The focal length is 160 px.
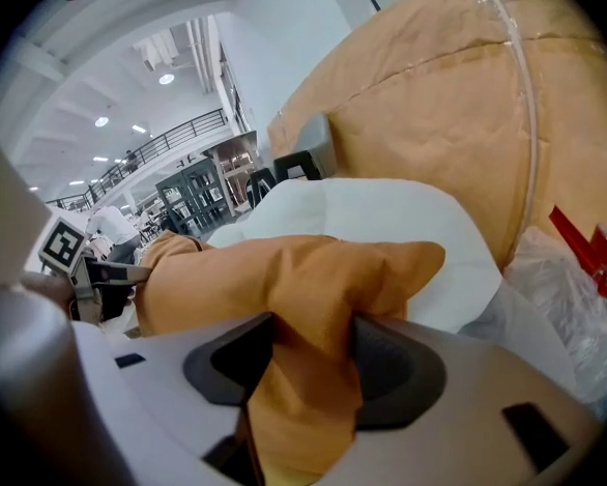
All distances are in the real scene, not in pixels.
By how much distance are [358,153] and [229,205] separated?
1.434 metres

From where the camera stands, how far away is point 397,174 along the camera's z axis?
0.449 meters

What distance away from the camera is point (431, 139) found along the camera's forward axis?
28.9 centimetres

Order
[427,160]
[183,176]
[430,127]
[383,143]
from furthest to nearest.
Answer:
[183,176] > [383,143] > [427,160] > [430,127]

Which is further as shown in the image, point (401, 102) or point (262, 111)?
point (262, 111)

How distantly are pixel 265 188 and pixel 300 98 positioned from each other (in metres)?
0.673

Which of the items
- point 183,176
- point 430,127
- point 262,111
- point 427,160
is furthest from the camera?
point 183,176

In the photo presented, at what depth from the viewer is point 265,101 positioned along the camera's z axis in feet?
3.694

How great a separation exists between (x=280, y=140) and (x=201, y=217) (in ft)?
4.679

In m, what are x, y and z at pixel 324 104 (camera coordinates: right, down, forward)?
(0.090, -0.608, 0.535)

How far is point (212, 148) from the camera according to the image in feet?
4.075

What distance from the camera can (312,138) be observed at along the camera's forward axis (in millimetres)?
601

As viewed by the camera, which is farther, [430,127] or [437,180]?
[437,180]

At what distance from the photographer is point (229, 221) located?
60.81 inches

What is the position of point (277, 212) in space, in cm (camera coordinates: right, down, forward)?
(-5.1, -5.7, 29.1)

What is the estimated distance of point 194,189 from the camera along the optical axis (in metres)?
1.673

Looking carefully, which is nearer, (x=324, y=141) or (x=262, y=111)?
(x=324, y=141)

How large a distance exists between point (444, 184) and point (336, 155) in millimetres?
487

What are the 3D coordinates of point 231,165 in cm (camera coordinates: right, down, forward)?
(-119.1, -126.5, 226.2)

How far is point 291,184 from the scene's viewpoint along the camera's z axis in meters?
0.283

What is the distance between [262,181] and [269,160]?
1.465 ft

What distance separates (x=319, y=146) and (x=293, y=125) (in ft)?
1.970

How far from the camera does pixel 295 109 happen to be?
0.732 m
